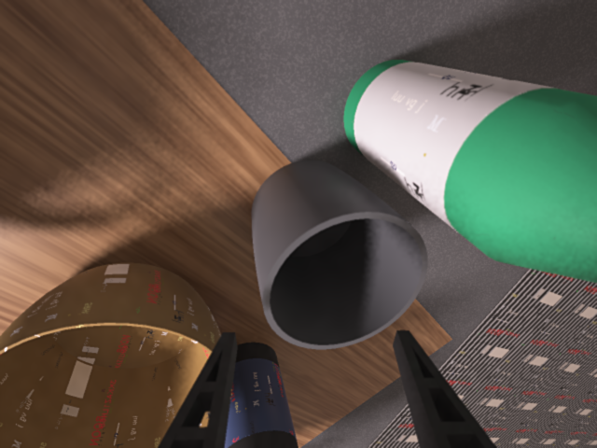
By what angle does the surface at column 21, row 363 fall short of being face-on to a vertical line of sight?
about 74 degrees
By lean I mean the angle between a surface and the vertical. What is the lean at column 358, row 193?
about 3 degrees
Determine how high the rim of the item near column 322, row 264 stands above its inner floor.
about 7 cm
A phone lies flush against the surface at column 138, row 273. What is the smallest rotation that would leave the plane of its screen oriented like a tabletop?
about 71 degrees
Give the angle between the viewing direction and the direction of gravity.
about 34 degrees
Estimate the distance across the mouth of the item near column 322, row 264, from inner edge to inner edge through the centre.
about 7 cm
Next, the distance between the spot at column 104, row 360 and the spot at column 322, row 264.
about 16 cm
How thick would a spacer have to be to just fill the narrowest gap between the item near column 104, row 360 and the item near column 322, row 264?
about 4 cm
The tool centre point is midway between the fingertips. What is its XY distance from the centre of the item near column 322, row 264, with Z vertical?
about 2 cm
